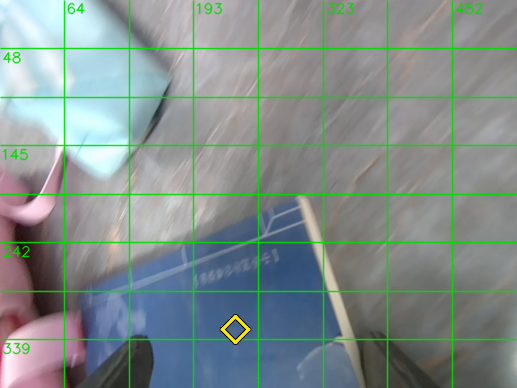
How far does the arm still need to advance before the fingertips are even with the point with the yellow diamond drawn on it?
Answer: 2.0 cm
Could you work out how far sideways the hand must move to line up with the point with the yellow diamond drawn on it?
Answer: 0.8 cm left
